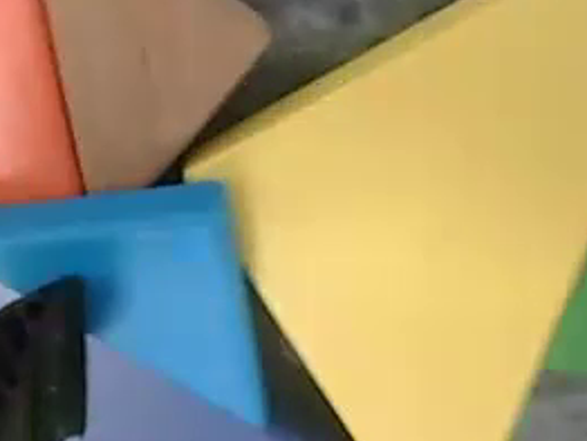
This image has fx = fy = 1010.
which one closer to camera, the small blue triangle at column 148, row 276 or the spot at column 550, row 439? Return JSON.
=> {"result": "small blue triangle at column 148, row 276"}
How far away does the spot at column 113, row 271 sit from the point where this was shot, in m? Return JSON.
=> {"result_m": 0.123}
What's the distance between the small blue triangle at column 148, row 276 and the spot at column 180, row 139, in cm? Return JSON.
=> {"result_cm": 1.7}
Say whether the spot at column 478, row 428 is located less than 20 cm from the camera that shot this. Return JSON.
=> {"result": true}
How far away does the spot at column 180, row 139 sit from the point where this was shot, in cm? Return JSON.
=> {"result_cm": 12.4}
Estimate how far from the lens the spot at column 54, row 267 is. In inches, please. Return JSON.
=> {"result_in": 4.8}
